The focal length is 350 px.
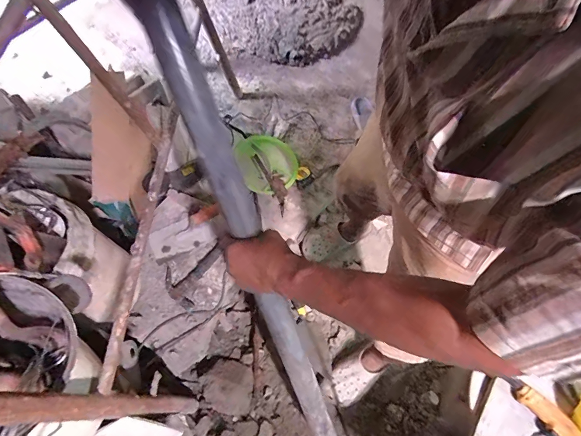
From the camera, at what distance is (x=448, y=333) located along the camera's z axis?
0.983ft

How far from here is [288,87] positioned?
158.1 cm

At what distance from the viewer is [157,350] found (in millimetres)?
972

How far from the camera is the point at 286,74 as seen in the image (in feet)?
5.320

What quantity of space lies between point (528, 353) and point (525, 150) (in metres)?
0.144

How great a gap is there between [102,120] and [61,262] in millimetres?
510

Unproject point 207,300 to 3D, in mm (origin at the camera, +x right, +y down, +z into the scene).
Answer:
(-241, 241, 1018)

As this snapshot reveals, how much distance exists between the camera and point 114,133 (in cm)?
108.3

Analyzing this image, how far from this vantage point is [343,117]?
150.3 centimetres

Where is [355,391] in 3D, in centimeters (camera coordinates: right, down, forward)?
(19.0, 51.2, 103.3)

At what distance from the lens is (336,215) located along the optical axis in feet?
4.391

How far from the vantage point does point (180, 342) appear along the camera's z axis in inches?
37.90

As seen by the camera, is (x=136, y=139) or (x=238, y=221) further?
(x=136, y=139)

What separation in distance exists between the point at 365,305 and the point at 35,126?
3.523ft

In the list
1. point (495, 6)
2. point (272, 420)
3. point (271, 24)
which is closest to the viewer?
point (495, 6)

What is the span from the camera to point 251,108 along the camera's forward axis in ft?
5.039

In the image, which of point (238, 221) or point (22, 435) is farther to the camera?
point (22, 435)

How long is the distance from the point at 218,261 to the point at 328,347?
1.453ft

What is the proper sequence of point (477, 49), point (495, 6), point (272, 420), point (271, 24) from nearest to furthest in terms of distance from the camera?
point (495, 6)
point (477, 49)
point (272, 420)
point (271, 24)

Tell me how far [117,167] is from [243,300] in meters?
0.587

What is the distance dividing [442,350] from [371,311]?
7.1cm

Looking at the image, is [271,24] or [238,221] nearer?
[238,221]

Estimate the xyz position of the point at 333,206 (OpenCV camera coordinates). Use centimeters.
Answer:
(16.4, -4.5, 134.9)
